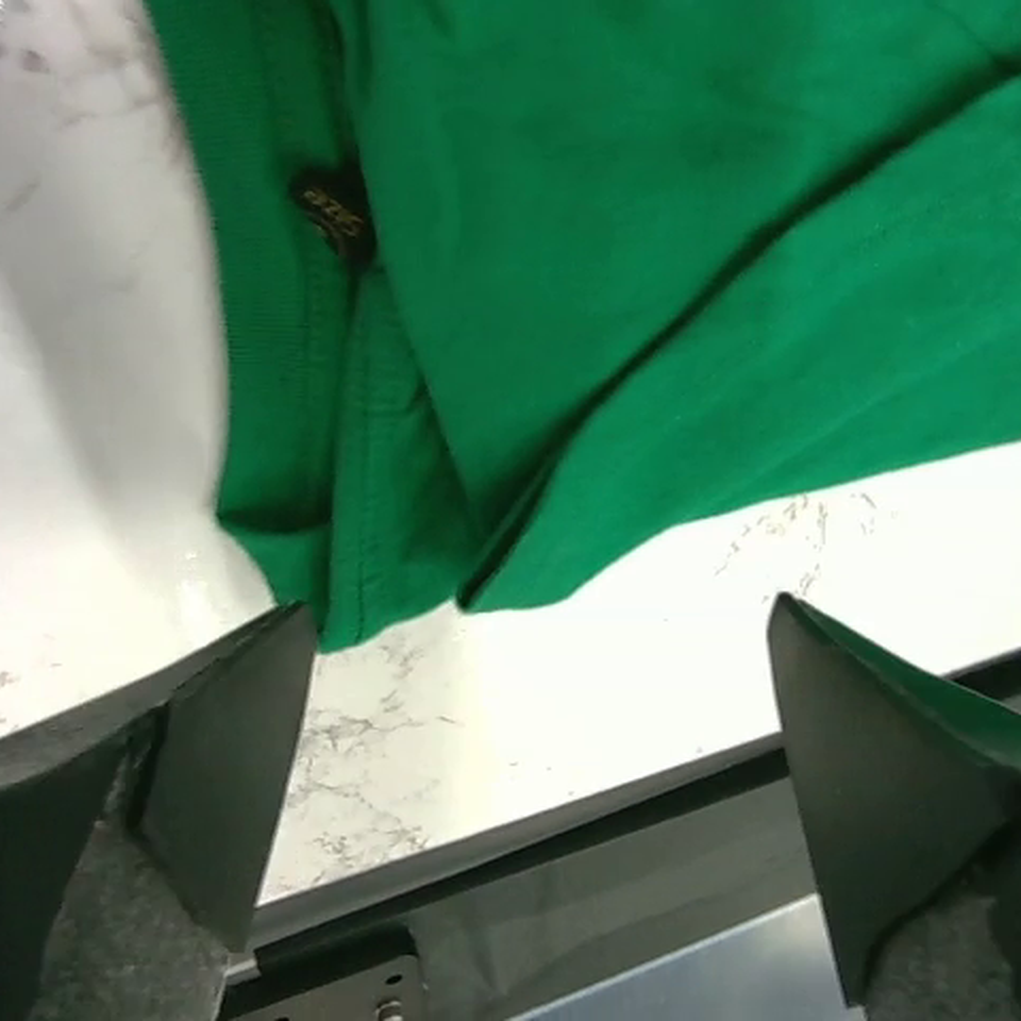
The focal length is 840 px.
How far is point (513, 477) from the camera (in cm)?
17.9
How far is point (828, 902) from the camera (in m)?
0.118
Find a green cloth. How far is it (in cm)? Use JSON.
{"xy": [720, 256], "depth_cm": 17.4}
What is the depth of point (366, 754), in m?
0.237
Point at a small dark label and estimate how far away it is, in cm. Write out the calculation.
Position in the image: (332, 196)
Endpoints: (313, 169), (375, 248)
Apparent size = sqrt((375 - 313)**2 + (248 - 169)**2) = 100 px
Physical size ~ 1.6 cm
Distance from the camera = focal length * physical size / apparent size = 840 * 1.6 / 100 = 13.4 cm
